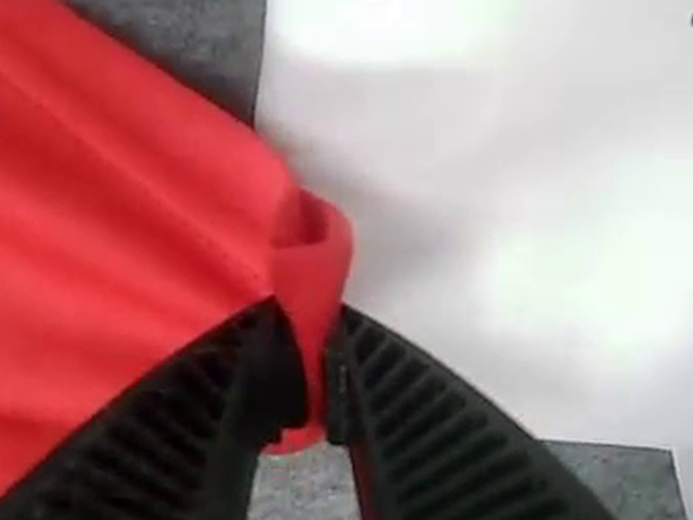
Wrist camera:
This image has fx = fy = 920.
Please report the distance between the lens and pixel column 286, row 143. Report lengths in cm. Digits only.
16.4
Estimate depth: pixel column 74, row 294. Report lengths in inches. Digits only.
6.5
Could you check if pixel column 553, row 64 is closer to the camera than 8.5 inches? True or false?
True
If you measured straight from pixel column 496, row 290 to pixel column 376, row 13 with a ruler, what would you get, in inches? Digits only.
2.2
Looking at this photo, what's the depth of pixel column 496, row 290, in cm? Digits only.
17.1
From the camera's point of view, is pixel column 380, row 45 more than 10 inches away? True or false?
False
